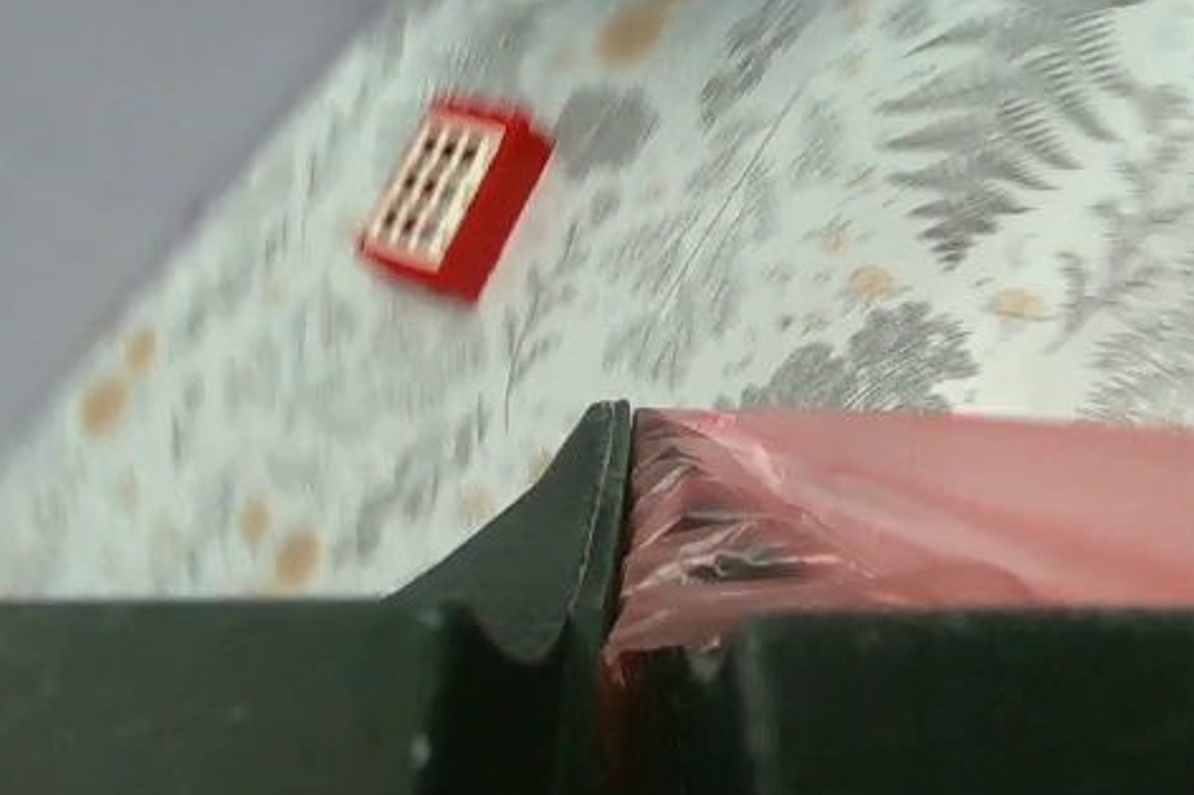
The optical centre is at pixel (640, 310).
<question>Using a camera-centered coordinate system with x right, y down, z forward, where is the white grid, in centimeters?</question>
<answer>(-11.5, -5.2, 52.3)</answer>
